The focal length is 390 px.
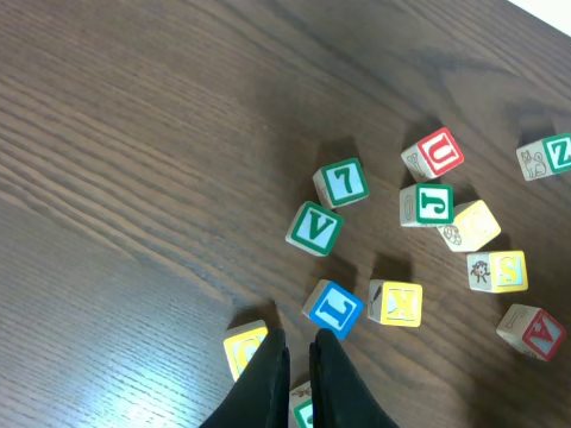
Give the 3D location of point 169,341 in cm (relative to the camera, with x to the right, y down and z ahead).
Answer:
(-8.3, 9.2, 28.0)

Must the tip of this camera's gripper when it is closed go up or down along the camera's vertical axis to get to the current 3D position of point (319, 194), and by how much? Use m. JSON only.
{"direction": "up", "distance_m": 0.049}

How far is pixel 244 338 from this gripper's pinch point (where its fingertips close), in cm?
17.1

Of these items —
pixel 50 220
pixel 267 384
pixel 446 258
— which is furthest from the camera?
pixel 446 258

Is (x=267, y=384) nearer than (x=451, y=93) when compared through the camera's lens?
Yes

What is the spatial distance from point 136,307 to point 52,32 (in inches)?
8.47

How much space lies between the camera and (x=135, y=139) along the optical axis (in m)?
0.292

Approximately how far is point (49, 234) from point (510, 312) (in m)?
0.359

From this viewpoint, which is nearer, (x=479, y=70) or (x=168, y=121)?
(x=168, y=121)

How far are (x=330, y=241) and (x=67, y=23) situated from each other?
0.846 ft

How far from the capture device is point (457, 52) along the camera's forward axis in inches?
13.14

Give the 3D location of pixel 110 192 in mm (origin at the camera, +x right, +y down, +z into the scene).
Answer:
(-128, -16, 286)

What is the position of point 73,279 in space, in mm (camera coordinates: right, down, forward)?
(-150, 47, 276)

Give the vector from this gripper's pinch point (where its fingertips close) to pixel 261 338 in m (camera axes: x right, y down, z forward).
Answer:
(-0.018, 0.049, 0.163)

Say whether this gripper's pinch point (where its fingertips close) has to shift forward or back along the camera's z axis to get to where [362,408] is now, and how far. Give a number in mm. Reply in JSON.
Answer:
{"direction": "back", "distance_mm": 37}

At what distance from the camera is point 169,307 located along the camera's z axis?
0.282 metres

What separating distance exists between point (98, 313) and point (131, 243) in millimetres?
54

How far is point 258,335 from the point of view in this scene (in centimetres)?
25.8

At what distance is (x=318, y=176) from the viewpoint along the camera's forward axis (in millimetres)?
287

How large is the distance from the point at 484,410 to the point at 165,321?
260 millimetres

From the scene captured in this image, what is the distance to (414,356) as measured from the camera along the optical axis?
0.300m

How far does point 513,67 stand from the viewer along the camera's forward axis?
0.339 metres

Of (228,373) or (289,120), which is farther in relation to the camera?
(289,120)

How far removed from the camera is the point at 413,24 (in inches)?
13.04

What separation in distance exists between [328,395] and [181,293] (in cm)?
23.8

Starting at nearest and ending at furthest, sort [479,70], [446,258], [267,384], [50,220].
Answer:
[267,384] → [50,220] → [446,258] → [479,70]

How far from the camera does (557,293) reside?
1.053 feet
